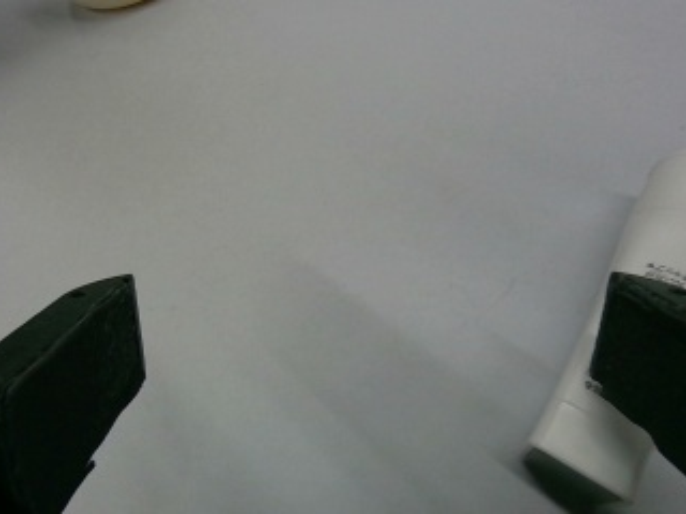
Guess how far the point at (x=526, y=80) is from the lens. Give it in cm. 17.7
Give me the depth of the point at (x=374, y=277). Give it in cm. 14.5
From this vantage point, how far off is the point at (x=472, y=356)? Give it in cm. 12.7
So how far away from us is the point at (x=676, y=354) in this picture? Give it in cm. 6.9
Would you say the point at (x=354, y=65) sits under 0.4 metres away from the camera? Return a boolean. True
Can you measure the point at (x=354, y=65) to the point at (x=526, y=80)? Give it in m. 0.070
